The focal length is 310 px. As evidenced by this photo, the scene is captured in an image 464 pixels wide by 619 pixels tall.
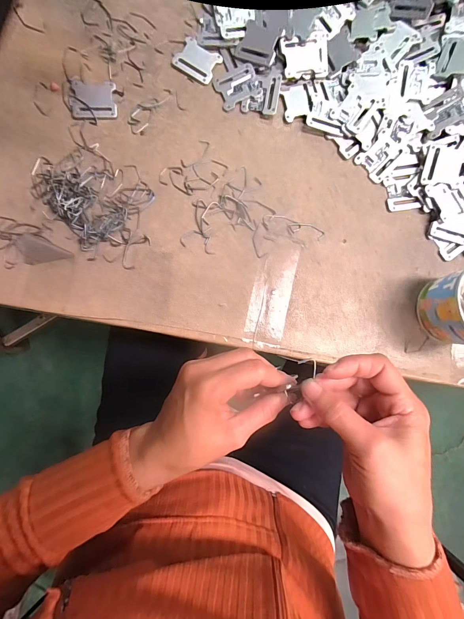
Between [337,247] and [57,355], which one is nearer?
[337,247]

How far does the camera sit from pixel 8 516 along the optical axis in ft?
0.749

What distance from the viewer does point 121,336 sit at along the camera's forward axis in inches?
18.15

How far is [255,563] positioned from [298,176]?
15.60 inches

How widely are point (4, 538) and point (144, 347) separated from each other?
0.272m

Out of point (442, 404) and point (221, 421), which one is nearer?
point (221, 421)

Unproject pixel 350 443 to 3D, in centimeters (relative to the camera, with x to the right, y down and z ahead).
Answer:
(7.6, 8.5, 19.6)

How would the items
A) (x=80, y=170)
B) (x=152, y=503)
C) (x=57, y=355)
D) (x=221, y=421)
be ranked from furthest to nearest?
(x=57, y=355) → (x=80, y=170) → (x=152, y=503) → (x=221, y=421)

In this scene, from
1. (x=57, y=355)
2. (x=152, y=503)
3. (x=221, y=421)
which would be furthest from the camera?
(x=57, y=355)

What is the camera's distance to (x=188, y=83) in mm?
380

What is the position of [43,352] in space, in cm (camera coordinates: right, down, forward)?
(-66.4, 15.1, 108.4)

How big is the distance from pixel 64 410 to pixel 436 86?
1312mm

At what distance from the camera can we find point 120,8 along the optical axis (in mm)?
384

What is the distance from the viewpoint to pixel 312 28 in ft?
1.222

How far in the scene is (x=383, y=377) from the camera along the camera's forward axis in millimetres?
214

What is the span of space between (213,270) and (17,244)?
0.219m

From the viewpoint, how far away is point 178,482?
0.338 m

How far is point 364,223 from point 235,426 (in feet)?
0.961

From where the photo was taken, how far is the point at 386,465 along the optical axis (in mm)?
187

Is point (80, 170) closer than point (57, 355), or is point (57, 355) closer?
point (80, 170)

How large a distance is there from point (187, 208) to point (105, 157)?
0.369 ft

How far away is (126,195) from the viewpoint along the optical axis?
35.7 cm

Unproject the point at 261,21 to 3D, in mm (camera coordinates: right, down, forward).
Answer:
(36, -350, 374)
